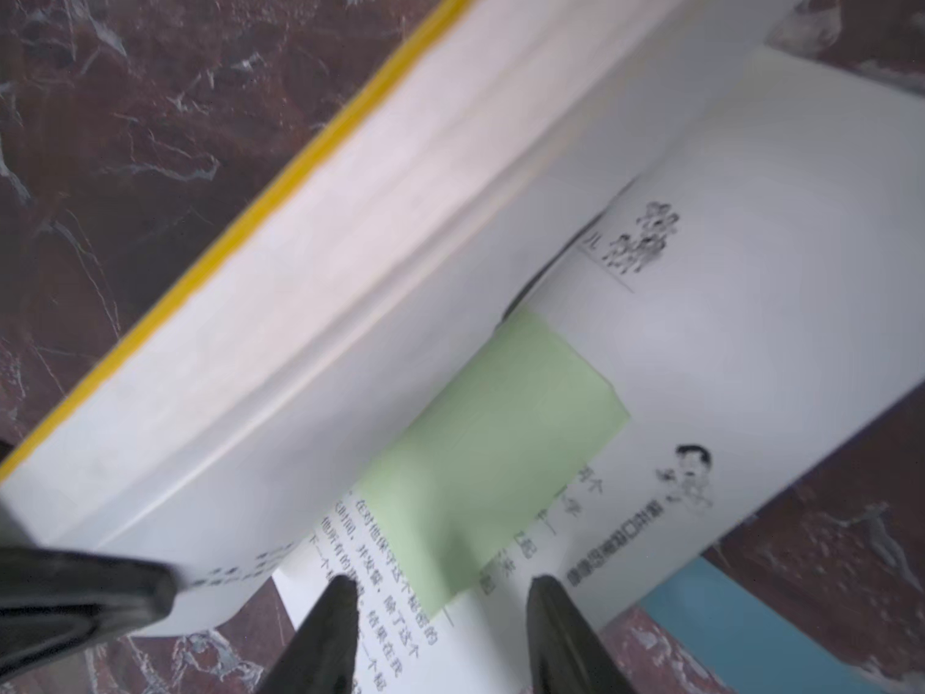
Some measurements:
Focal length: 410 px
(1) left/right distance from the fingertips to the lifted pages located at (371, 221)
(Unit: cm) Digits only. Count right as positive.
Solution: -0.8
